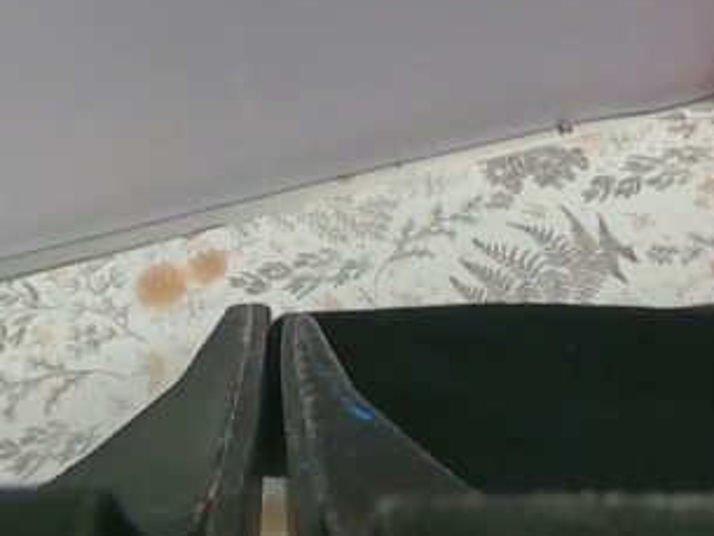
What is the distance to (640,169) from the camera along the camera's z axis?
0.727 metres

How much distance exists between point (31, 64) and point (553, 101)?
1.326ft

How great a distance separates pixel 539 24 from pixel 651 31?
0.321 feet

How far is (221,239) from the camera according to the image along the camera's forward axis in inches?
28.61

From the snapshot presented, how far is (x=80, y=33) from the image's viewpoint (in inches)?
22.64

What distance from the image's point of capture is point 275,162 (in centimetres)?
73.0

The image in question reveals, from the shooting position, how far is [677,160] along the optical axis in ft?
2.391

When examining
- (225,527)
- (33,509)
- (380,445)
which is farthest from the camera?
(380,445)

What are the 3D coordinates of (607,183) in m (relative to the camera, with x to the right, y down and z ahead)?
(0.192, -0.066, 0.723)

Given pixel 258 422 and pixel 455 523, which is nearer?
pixel 455 523

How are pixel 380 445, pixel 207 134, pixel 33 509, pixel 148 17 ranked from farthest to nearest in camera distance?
pixel 207 134 > pixel 148 17 > pixel 380 445 > pixel 33 509

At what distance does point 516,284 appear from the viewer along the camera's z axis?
0.687 meters

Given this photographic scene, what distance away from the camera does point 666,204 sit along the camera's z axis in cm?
71.0

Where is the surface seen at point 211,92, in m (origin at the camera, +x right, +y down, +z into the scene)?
(-0.105, -0.126, 0.649)

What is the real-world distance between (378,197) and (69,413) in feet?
0.945

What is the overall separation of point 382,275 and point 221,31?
0.717 ft

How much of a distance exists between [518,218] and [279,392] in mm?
620

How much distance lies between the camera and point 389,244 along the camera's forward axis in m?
0.712

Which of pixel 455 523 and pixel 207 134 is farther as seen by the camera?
pixel 207 134

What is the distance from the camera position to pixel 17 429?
2.161 feet

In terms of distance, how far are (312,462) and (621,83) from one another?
28.03 inches

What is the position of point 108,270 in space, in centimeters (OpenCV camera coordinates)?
(-19.8, 0.2, 72.1)

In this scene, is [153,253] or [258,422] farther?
[153,253]
